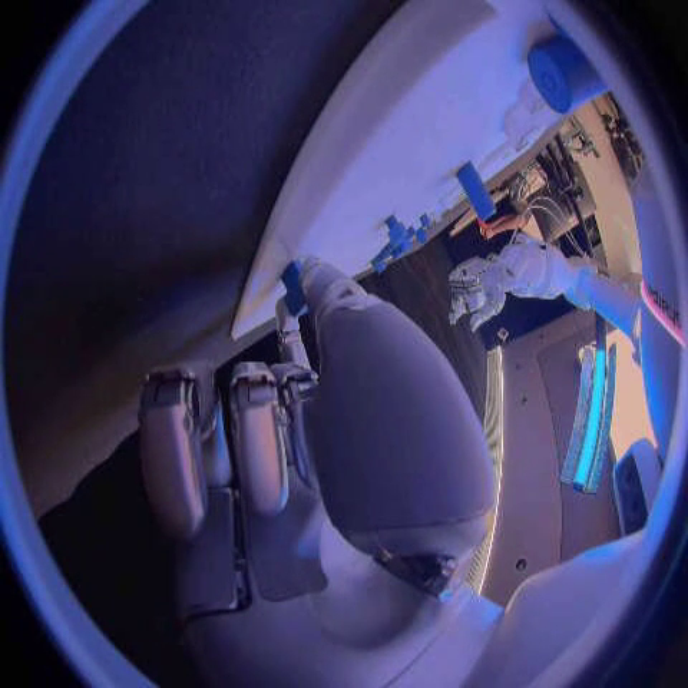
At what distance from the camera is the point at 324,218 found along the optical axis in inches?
2.76

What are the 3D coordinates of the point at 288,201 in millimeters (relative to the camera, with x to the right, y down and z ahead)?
(-20, -45, 67)

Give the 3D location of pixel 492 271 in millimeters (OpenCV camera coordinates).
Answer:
(312, -118, 312)

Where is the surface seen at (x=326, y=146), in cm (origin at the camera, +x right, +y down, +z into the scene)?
(-0.4, -5.0, 4.9)

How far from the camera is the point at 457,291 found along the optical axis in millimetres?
340

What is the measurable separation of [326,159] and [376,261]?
0.834 ft

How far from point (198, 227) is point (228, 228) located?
0.55 inches

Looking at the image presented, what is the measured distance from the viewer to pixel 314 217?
0.066 meters

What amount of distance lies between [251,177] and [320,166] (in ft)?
0.079

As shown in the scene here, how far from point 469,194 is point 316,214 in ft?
0.405

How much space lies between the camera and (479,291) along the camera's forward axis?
31.1 cm

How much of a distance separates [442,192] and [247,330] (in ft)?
0.714

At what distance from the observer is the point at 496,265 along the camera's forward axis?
0.312 m

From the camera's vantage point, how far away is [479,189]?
0.103 m

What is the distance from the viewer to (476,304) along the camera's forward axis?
0.320 meters

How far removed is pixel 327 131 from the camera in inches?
1.81

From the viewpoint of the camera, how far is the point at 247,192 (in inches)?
2.29
